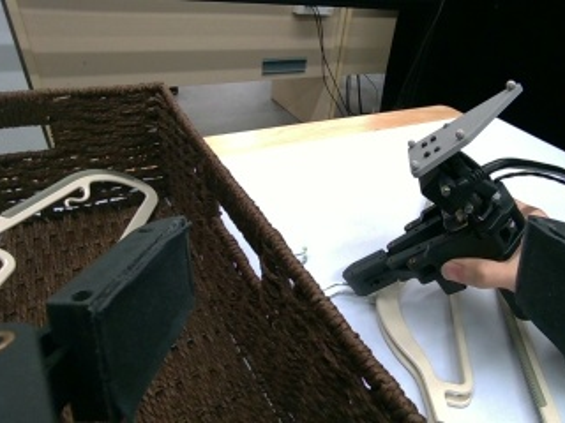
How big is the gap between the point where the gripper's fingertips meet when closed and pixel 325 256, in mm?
248

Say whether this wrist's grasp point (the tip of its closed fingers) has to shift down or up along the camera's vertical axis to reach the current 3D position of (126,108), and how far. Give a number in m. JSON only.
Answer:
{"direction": "up", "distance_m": 0.096}

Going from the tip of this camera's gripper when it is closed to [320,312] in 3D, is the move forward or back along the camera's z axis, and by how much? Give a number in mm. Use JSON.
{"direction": "forward", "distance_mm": 44}

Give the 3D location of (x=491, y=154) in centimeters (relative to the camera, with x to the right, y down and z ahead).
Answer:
(33.0, -9.0, 57.5)

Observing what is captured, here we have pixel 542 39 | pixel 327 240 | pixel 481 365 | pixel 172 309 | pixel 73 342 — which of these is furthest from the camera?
pixel 542 39

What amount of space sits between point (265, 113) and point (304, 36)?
1.989ft

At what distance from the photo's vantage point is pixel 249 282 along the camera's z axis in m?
0.232

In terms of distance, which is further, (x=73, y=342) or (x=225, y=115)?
(x=225, y=115)

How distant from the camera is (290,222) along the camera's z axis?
0.392 meters

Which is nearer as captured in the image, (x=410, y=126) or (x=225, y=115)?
(x=410, y=126)

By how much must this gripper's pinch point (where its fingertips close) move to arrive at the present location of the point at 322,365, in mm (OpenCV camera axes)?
(-2, 60, 52)

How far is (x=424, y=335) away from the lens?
29.2 cm

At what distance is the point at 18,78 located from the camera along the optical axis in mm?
1204

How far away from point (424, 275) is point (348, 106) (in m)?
1.806

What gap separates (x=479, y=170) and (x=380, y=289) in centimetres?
13.3

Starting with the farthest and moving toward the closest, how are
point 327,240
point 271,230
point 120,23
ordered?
point 120,23
point 327,240
point 271,230

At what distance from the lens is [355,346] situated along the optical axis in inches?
5.46

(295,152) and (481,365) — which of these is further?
(295,152)

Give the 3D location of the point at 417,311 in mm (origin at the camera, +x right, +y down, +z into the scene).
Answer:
(113, 84, 312)

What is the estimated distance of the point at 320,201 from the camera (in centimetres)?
42.8

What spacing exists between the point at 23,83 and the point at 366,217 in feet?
4.114

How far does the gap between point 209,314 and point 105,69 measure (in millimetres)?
1290

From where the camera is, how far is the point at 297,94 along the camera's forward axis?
2.029 metres

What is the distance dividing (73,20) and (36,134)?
38.8 cm

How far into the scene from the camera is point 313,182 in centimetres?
45.8

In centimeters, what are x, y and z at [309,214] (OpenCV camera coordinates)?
(3.0, 0.3, 40.8)

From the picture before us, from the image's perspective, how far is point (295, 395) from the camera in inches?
7.90
